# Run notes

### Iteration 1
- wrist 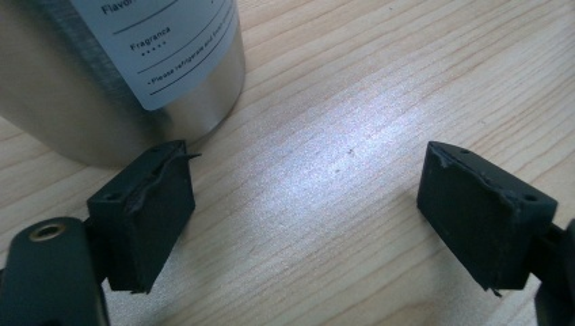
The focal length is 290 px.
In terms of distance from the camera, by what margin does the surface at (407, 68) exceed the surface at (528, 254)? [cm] 6.5 cm
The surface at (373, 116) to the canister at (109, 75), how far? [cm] 9.1 cm
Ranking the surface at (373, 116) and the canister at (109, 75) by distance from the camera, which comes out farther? the surface at (373, 116)
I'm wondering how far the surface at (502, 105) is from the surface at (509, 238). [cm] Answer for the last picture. 8.3 cm

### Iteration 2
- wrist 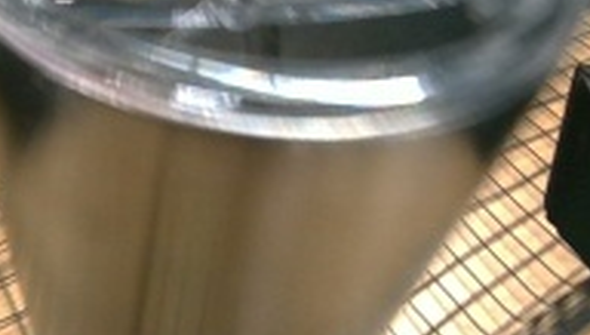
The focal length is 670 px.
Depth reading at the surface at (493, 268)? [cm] 25.6 cm
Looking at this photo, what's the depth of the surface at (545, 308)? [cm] 25.1 cm
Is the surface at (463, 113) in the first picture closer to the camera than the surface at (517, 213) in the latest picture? yes
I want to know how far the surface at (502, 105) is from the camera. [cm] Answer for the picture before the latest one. 12.2 cm
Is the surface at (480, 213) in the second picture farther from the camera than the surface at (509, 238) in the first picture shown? yes
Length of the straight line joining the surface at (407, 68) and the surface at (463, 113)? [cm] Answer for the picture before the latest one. 3.0 cm
